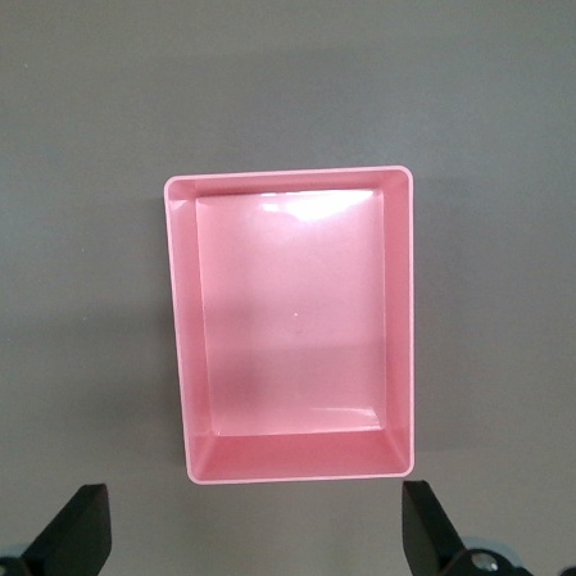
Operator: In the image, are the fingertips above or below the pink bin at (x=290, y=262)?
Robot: Below
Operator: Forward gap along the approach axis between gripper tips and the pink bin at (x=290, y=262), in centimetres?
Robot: Around 43.7 cm
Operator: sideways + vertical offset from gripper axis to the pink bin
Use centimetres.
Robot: 1.6 cm to the right and 6.6 cm up
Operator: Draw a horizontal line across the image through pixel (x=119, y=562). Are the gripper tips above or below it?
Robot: Above
